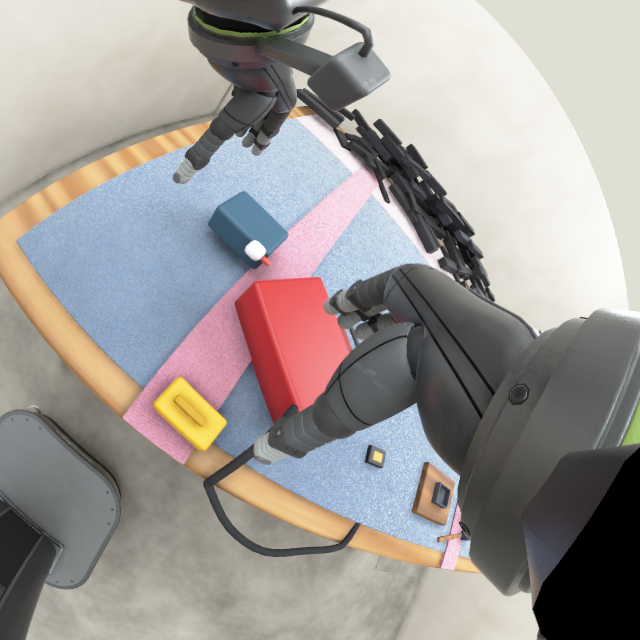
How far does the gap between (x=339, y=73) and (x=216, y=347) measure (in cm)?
38.8

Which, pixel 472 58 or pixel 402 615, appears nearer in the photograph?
pixel 472 58

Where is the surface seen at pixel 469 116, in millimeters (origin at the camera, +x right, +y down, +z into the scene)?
(849, -1156, 1152)

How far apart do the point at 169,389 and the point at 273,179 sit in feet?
1.789

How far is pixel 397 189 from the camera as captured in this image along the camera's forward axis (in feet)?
3.498

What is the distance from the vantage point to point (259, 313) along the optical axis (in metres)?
0.393

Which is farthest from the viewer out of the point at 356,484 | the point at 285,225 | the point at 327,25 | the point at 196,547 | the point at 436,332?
the point at 327,25

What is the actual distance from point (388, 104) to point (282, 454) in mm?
1824

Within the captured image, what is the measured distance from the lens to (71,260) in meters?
0.288

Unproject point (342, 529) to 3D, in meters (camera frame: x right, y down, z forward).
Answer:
(0.041, 0.383, 0.417)

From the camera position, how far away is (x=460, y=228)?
1.228 m

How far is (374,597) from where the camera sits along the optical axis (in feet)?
3.512

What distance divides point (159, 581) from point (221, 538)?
32.8 cm

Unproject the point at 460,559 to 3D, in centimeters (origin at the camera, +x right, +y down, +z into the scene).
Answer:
(44.7, 76.3, 59.0)

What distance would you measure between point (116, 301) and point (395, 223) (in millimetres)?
944

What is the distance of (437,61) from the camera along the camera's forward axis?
995 millimetres

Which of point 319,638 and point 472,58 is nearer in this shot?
point 319,638

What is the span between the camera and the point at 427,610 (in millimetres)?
1057

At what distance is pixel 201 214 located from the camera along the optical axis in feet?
1.526

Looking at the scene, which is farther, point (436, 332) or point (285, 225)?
point (285, 225)

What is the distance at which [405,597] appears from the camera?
118.2 cm

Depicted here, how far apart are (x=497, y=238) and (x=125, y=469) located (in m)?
2.313

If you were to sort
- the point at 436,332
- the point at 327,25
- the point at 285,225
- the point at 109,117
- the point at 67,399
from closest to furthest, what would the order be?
the point at 436,332, the point at 285,225, the point at 67,399, the point at 109,117, the point at 327,25
